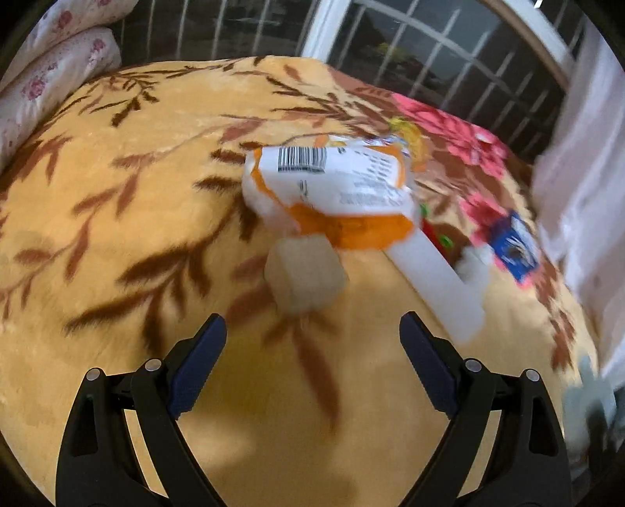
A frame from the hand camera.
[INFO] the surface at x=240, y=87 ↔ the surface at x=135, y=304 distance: 0.319 meters
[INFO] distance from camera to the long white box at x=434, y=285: 0.170 meters
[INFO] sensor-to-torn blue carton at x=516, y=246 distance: 0.225 meters
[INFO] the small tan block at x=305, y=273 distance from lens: 0.127 meters
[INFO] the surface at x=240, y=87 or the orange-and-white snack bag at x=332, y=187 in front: the orange-and-white snack bag at x=332, y=187
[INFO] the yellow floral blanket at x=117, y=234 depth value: 0.125 meters
